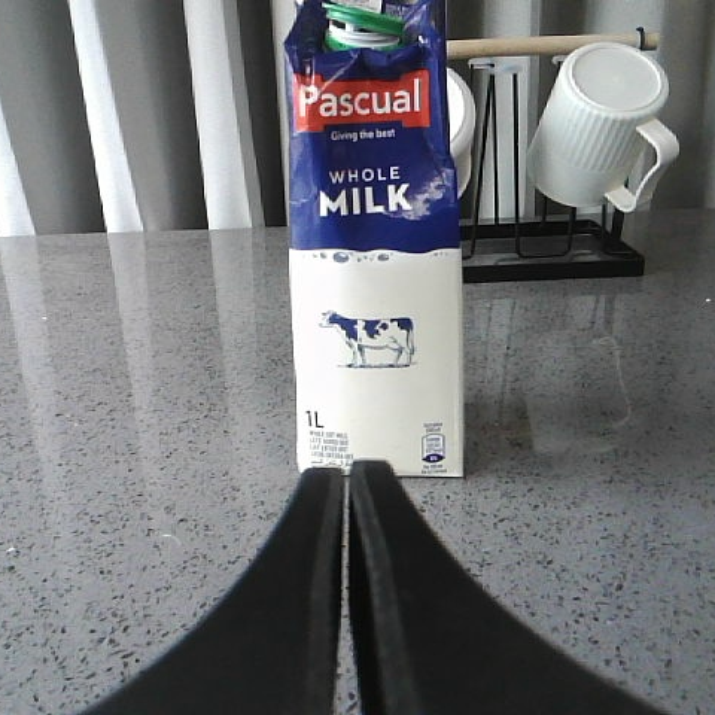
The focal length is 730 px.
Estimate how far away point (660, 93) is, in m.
0.509
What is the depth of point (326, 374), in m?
0.300
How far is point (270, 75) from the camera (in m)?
0.755
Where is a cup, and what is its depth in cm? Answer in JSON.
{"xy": [608, 96], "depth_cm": 51.2}
